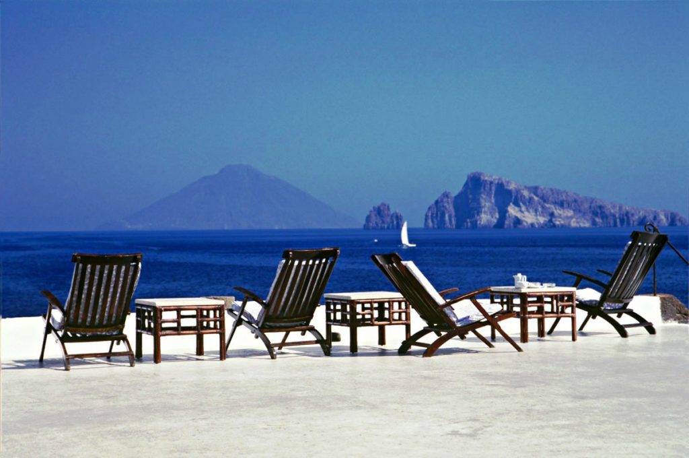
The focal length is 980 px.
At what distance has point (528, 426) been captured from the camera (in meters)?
4.34

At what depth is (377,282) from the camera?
53344mm

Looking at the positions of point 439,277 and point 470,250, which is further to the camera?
point 470,250

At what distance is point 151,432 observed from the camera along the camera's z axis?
433 centimetres

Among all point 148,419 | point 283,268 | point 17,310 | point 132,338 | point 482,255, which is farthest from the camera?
point 482,255

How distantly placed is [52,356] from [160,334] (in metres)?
1.14

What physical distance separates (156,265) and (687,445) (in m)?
61.9

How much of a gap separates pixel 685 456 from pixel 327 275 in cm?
406

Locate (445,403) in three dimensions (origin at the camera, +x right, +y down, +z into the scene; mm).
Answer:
(517, 891, 5012)

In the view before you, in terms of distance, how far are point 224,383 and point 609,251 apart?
7213 cm

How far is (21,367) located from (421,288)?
2918 millimetres

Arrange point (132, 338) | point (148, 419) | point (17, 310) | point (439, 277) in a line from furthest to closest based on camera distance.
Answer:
point (439, 277), point (17, 310), point (132, 338), point (148, 419)

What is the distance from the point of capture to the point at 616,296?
8.49 metres

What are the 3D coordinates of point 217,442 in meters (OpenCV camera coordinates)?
(-0.53, 0.88, 4.07)

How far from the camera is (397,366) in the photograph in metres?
6.75

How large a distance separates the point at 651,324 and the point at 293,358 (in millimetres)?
3503

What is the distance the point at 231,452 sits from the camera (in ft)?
12.6

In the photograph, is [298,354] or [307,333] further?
[307,333]

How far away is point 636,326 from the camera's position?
8641 millimetres

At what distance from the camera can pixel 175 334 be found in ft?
23.4

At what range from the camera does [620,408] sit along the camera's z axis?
4.84 m

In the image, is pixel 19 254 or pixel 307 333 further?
pixel 19 254

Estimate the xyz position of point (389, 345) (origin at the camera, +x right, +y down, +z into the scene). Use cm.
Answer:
(38, 98, 832)
